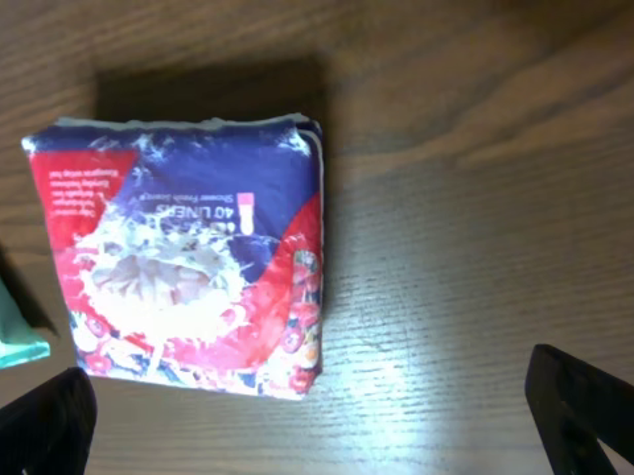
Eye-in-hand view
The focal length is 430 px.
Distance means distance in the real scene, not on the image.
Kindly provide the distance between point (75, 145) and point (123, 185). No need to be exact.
Just about 3 centimeters.
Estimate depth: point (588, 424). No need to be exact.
Estimated at 8 centimeters.
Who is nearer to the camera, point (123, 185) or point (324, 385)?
Should be point (123, 185).
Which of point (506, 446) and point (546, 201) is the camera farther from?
That would be point (506, 446).
